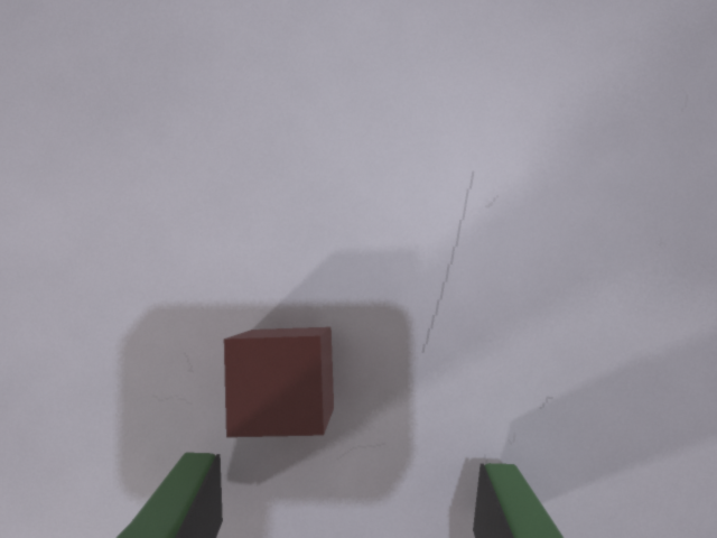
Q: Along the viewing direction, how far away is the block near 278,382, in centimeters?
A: Approximately 8.8 centimeters.
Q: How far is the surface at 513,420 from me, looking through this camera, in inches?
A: Estimated at 4.1 inches.
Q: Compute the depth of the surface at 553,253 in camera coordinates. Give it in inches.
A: Its depth is about 4.1 inches.
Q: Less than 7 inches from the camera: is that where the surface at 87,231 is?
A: yes
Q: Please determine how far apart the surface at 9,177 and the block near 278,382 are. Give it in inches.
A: ~3.5 inches
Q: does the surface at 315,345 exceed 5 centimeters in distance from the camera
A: yes
